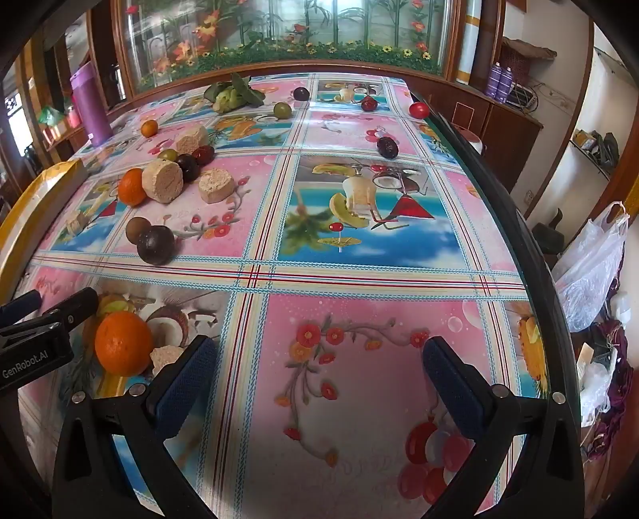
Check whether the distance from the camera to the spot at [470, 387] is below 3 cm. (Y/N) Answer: N.
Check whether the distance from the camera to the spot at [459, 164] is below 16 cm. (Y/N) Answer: N.
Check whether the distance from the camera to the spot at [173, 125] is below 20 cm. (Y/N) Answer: N.
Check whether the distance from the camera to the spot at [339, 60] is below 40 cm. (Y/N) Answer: N.
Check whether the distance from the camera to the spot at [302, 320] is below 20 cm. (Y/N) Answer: Y.
